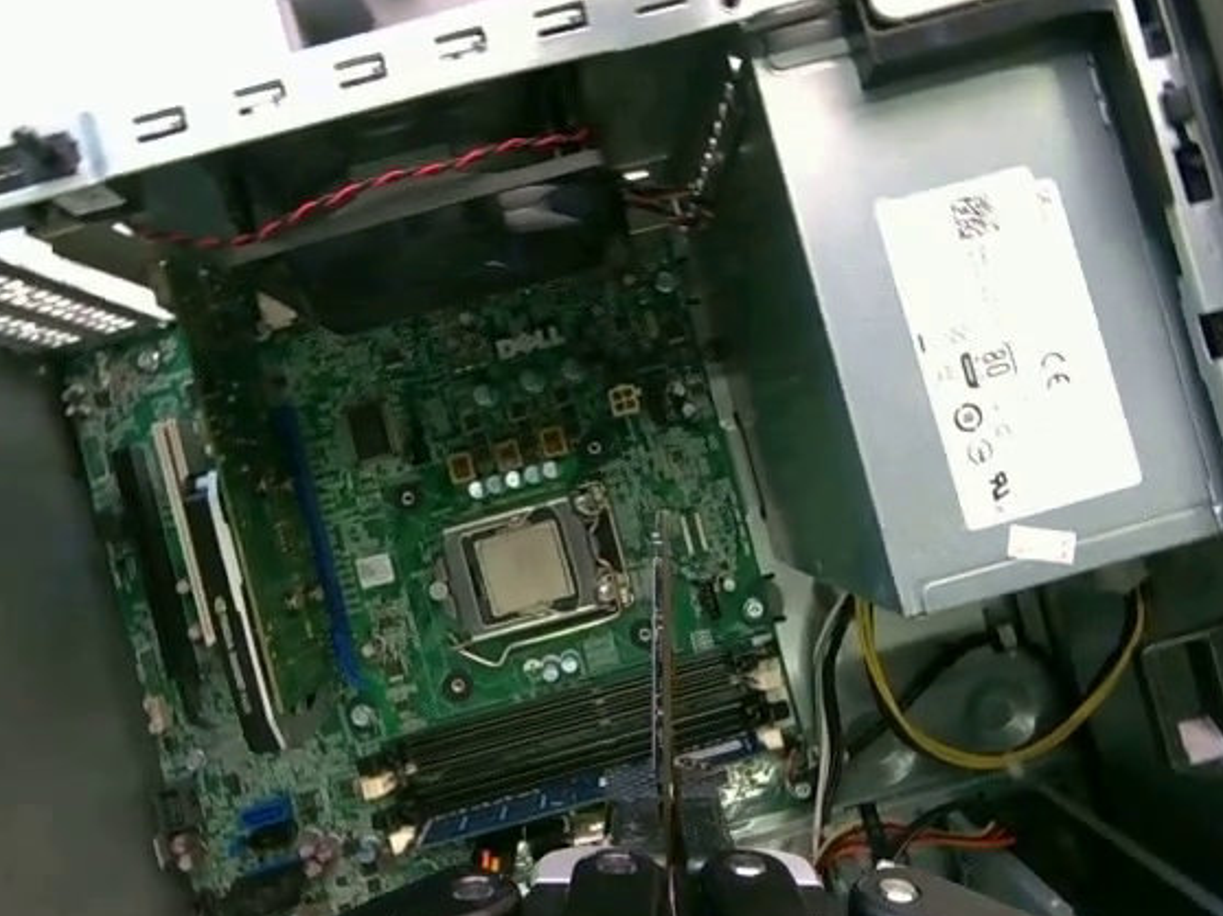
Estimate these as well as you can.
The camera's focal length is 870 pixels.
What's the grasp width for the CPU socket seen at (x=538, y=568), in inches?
2.6
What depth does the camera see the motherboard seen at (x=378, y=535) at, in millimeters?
336
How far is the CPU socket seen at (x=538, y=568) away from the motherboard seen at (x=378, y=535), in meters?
0.064
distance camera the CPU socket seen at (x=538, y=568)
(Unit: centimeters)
33.1
